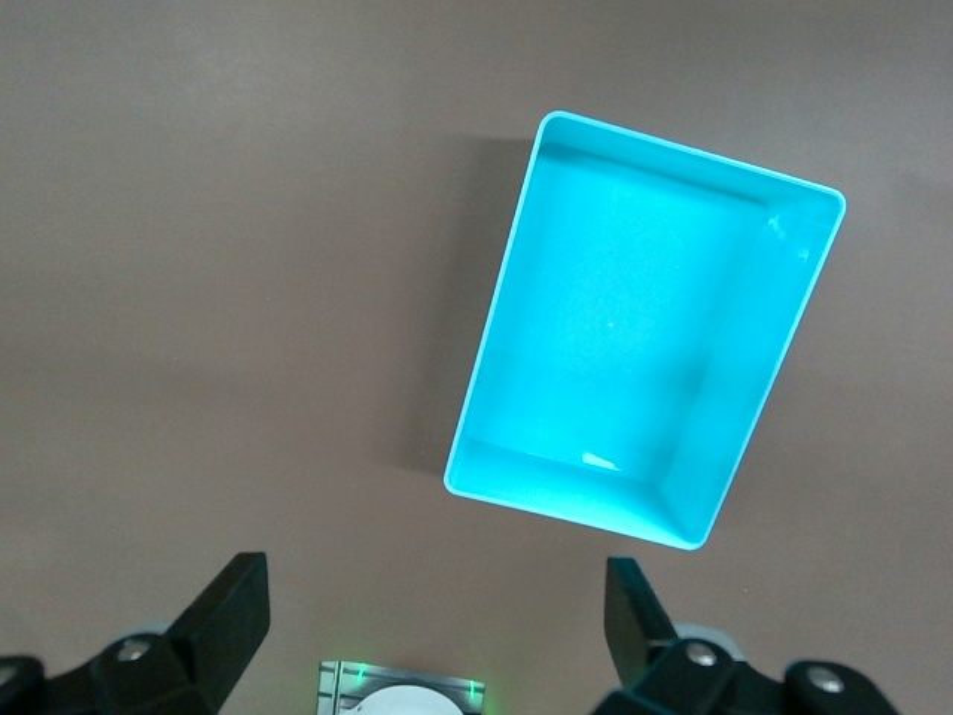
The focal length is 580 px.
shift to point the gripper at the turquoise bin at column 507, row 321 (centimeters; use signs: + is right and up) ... (+4, +5)
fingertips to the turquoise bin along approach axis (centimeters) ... 40
